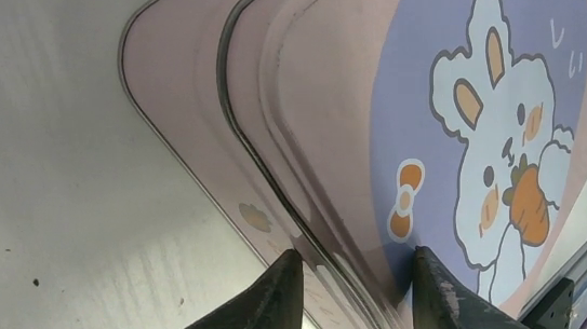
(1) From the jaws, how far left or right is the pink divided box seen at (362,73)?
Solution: 0.2 cm to the right.
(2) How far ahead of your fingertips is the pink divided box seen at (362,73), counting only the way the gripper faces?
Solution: About 1.4 cm.
